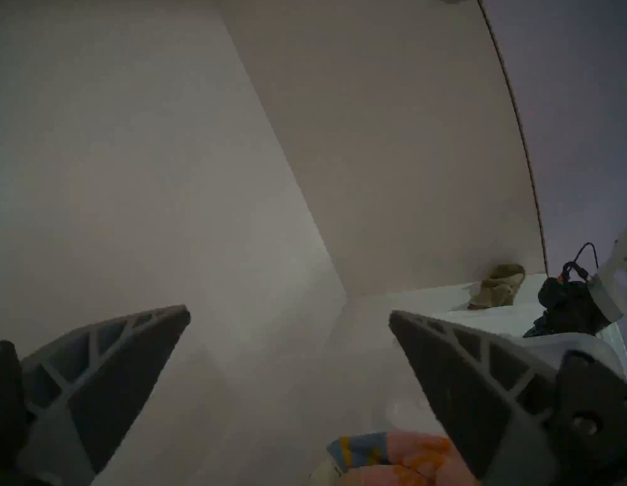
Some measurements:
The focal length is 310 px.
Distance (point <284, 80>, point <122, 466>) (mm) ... 787
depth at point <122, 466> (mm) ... 334
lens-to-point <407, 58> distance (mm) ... 580
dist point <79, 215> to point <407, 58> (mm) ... 640
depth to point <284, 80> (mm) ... 693
